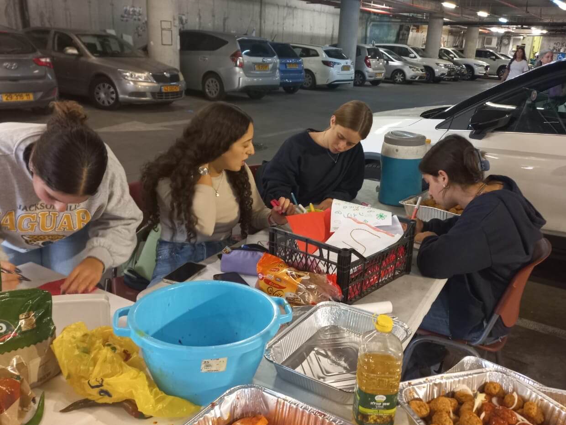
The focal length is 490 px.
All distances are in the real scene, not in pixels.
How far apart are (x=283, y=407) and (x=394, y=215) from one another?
107 cm

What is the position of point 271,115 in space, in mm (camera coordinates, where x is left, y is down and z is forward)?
(221, -1873, 9510)

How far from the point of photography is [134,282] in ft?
7.93

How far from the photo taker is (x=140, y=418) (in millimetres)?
1158

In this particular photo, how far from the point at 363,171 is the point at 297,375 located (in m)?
2.06

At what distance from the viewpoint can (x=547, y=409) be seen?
119cm

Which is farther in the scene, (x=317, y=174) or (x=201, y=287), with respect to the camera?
(x=317, y=174)

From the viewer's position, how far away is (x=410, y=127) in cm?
399

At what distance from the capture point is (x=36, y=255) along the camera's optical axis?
233 centimetres

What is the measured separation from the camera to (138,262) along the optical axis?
2.39 metres

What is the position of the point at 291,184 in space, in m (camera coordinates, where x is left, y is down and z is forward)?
(-0.05, -0.17, 2.93)

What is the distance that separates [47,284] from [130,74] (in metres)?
7.66

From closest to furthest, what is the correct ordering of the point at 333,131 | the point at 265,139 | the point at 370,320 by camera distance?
the point at 370,320 < the point at 333,131 < the point at 265,139

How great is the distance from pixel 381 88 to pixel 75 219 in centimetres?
1456

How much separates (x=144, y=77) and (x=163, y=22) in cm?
279

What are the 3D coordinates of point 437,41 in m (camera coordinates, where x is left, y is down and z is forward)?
(-6.71, -7.41, 21.08)

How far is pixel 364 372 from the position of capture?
3.64 feet

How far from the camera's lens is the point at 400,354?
44.6 inches

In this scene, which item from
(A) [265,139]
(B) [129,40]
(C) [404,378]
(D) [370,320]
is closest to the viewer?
(D) [370,320]

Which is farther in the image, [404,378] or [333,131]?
[333,131]

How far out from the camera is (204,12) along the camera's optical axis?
633 inches

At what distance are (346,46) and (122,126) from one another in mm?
10320

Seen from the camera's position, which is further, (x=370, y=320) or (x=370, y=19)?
(x=370, y=19)
